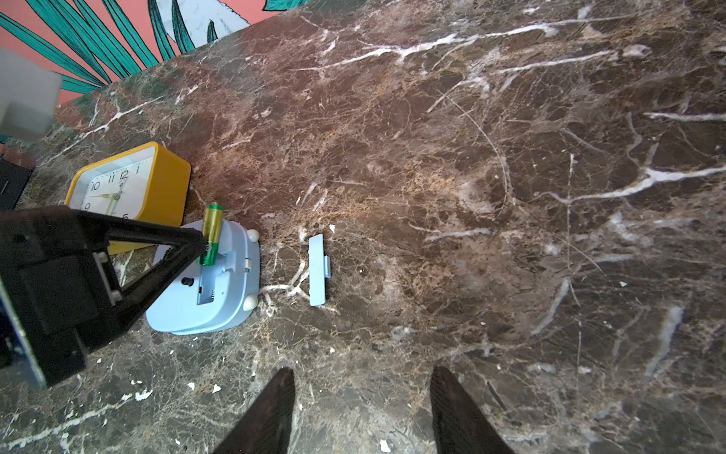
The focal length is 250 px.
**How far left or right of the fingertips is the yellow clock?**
left: 26.8 cm

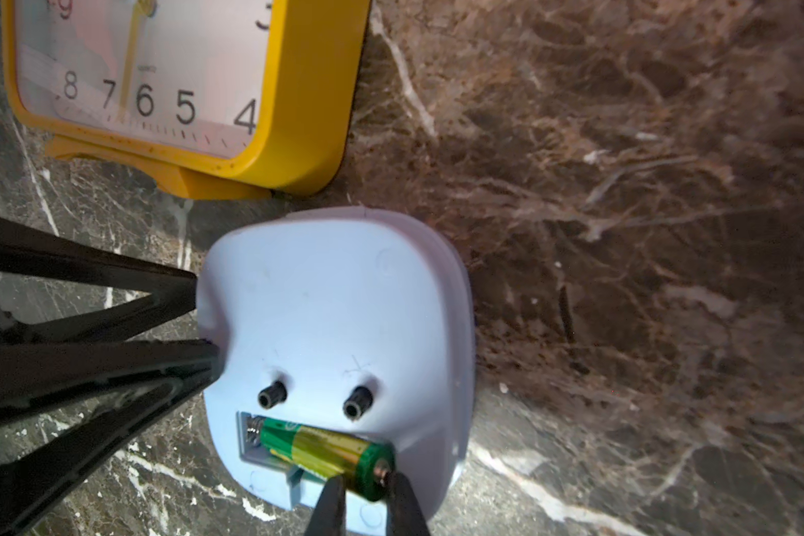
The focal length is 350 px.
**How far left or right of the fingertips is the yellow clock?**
left: 6.3 cm

